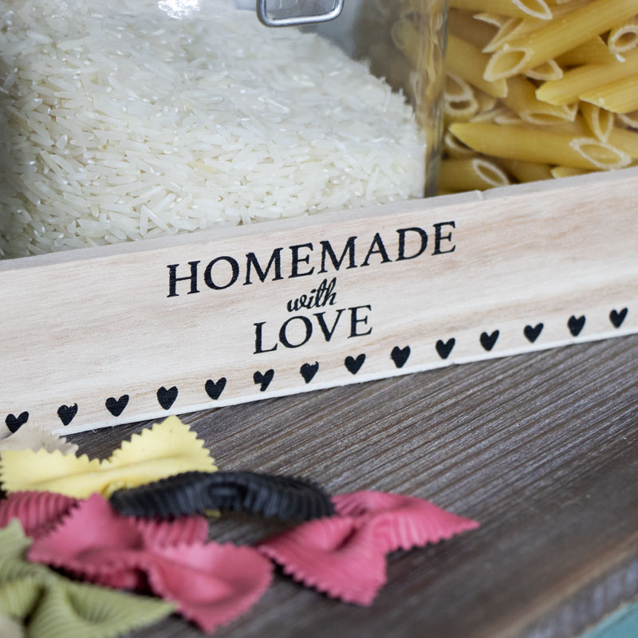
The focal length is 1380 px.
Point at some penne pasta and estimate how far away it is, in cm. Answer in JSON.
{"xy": [539, 146], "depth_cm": 34.6}
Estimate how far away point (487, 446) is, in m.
0.292
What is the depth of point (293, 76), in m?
0.302
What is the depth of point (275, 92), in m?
0.300
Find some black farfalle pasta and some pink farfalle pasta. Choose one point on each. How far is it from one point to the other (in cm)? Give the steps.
Black farfalle pasta: at (226, 497), depth ≈ 25.7 cm
Pink farfalle pasta: at (158, 561), depth ≈ 24.0 cm
Gap across the image ≈ 1.4 cm
Depth gap = 25.7 - 24.0 = 1.7 cm
Distance = √(gap across the image² + depth gap²) = √(1.4² + 1.7²) = 2.2 cm
